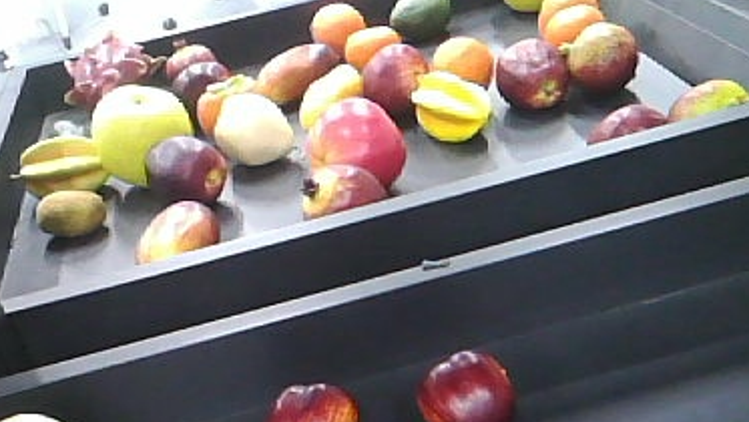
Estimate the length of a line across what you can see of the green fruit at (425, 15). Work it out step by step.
Physical size ≈ 8.4 cm
Endpoints: (390, 15), (450, 15)
Size in pixels = 450 - 390 = 60 px
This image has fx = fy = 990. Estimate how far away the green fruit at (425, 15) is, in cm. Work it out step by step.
Distance = focal length × physical size / size in pixels = 990 × 8.4 / 60 = 138.6 cm
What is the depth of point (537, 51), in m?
1.104
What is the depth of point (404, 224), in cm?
83.2
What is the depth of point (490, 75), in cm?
115.7
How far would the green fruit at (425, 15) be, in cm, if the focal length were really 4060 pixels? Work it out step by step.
Distance = focal length × physical size / size in pixels = 4060 × 8.4 / 60 = 568.4 cm
